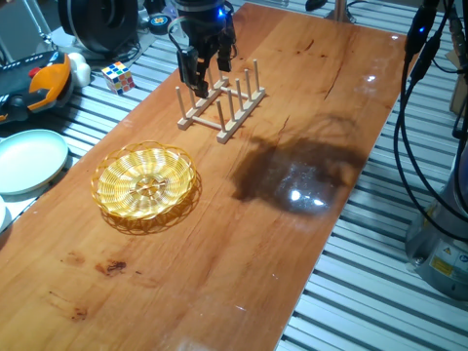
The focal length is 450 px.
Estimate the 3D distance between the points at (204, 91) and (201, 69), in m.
0.043
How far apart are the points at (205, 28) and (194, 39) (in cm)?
2.8
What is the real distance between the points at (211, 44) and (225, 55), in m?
0.082
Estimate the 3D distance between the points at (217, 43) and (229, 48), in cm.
4.5
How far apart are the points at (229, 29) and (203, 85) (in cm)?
11.5
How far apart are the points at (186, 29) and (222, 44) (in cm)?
8.3
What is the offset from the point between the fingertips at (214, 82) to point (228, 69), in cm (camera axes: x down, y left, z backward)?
-2.8, -2.5, -2.0
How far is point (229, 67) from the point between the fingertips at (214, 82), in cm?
4.4
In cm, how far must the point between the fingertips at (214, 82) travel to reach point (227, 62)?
4.6
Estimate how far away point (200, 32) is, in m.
0.714
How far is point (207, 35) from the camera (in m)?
0.719
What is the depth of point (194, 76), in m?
0.744
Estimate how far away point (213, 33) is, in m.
0.720
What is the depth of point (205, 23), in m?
0.704
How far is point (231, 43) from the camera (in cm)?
82.8
